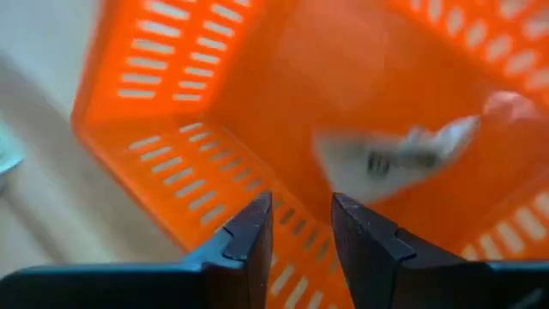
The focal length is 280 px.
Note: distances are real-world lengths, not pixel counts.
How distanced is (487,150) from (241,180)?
0.109 meters

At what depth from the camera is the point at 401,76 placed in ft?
0.402

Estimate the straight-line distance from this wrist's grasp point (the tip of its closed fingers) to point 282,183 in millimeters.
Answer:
37

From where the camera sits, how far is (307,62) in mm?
133

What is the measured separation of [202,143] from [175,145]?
14 mm

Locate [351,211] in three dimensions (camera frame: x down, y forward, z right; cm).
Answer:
(1.7, 8.6, 2.3)

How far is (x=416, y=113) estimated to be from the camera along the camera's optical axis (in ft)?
0.399

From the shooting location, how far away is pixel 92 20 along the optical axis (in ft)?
0.559

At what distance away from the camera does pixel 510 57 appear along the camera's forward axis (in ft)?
0.352

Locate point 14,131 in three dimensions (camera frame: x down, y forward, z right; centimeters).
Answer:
(-1.7, 19.2, -18.3)

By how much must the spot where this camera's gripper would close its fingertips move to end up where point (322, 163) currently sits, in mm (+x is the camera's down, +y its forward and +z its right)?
(-15, 27, 12)

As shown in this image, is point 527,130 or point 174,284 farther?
point 527,130

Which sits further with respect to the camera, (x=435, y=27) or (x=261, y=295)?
(x=435, y=27)

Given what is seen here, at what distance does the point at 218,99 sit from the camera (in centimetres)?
15.0

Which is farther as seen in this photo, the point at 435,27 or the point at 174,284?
the point at 435,27

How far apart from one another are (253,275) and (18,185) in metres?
0.222

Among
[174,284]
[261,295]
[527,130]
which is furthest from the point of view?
[527,130]

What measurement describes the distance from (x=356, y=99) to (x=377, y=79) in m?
0.013

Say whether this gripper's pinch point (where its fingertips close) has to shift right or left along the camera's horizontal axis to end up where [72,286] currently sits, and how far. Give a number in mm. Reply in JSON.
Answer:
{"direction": "left", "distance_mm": 37}

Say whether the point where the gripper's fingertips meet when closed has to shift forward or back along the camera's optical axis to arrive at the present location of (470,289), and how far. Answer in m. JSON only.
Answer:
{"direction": "back", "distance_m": 0.070}

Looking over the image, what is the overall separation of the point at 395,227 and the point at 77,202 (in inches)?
7.65

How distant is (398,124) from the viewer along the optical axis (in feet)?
0.407

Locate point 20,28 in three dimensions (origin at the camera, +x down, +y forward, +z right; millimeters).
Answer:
(-87, 190, -176)

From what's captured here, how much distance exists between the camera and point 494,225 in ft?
0.372

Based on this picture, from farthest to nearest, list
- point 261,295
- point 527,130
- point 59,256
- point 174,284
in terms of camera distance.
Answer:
point 59,256
point 527,130
point 261,295
point 174,284

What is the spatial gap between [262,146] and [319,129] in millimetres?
32

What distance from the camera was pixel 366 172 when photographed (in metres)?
0.130
